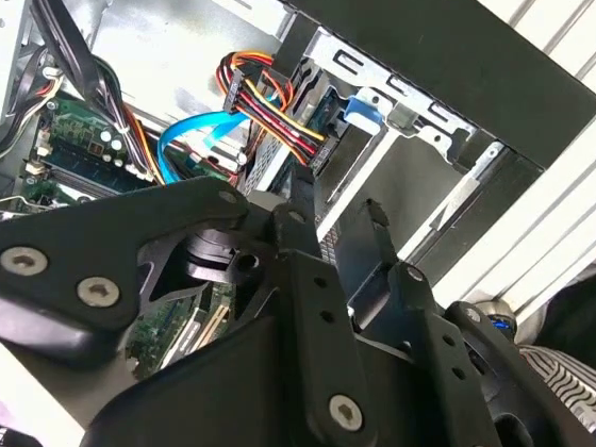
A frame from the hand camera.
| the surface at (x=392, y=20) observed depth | 15 cm. |
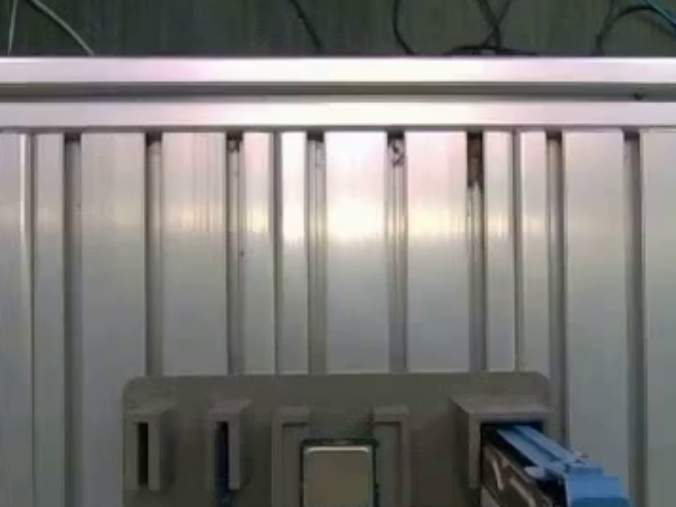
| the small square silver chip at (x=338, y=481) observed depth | 35 cm. |
